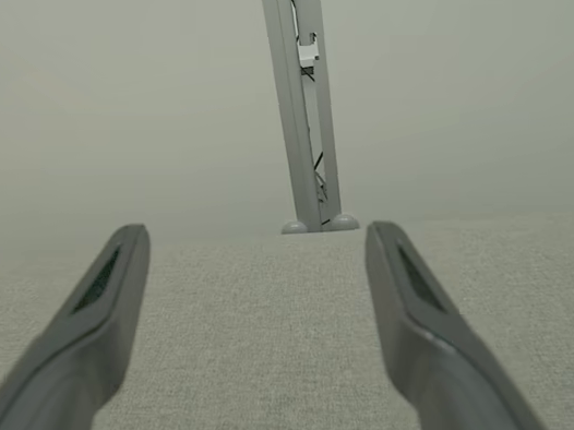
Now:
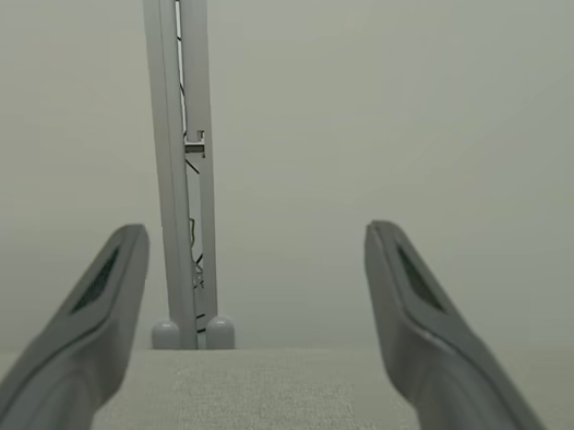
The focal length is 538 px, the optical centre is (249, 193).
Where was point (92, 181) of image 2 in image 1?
[215, 97]
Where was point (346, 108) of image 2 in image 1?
out of view
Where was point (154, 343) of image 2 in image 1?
[284, 235]
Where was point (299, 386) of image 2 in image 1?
[440, 250]
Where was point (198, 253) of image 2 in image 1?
[316, 159]
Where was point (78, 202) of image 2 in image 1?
[204, 118]
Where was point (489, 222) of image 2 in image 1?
out of view
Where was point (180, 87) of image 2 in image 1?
out of view
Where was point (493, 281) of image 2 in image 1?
out of view
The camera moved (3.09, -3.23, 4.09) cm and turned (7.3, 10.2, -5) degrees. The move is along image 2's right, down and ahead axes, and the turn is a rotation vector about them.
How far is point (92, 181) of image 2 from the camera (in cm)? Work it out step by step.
In image 1: (215, 97)
Lens distortion: small
With the camera's turn undone = (215, 97) rotated by (-7.3, -10.2, 5) degrees = (124, 158)
Shift in x = 124 - 92 = 32 px
Pixels from centre = 124 - 249 = -125 px
Depth = (focal length × move right - pixels from centre × move ahead) / shift = (538 × 3.09 - (-125) × 4.09) / 32 = (1662.42 - (-511.25)) / 32 = 2173.67 / 32 = 67.9 cm
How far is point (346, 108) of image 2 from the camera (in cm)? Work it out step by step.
In image 1: out of view, so can't triangulate
Depth ≈ 65.9 cm
